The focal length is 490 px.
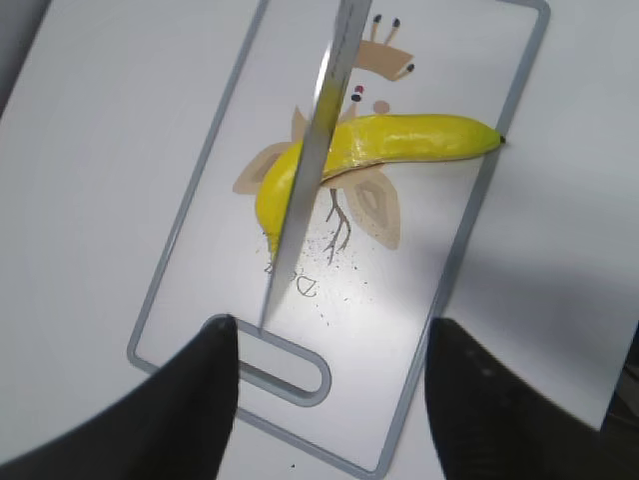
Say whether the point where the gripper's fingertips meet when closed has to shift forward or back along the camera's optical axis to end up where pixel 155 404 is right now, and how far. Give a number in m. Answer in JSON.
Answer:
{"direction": "back", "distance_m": 0.040}

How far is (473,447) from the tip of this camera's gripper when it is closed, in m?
0.043

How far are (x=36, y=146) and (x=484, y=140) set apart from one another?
1.228ft

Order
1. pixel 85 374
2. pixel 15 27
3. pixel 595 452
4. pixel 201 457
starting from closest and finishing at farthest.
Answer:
1. pixel 595 452
2. pixel 201 457
3. pixel 85 374
4. pixel 15 27

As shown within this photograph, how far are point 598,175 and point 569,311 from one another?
0.295 feet

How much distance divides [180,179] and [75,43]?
0.548 feet

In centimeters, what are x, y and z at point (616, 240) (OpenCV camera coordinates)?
(18.9, 1.1, 31.5)

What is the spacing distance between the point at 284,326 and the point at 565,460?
30.2 centimetres

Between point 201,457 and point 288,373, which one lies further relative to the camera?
point 288,373

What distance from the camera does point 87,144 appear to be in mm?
422

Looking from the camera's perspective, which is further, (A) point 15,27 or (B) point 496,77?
(A) point 15,27

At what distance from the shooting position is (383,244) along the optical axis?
346 mm

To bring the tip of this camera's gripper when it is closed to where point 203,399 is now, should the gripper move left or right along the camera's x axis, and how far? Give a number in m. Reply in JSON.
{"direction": "left", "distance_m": 0.024}

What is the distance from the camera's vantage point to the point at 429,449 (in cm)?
33.0

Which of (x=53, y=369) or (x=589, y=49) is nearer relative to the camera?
(x=589, y=49)

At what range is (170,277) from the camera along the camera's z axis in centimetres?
38.5

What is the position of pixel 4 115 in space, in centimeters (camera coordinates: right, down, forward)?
(-28.6, -9.8, 44.9)

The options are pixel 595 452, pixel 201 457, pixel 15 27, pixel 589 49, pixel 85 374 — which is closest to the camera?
pixel 595 452

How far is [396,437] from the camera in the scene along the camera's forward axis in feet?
1.083

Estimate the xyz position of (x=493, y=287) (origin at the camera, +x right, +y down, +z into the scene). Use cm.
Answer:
(11.6, 4.3, 33.0)

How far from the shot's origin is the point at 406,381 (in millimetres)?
331

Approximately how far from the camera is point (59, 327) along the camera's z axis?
0.409 m

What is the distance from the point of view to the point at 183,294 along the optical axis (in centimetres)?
38.1

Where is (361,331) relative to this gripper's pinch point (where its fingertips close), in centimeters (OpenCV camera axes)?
(2.7, 4.3, 22.2)

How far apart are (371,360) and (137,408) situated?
0.907ft

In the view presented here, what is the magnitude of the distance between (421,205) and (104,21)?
0.320 metres

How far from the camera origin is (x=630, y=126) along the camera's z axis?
0.320 metres
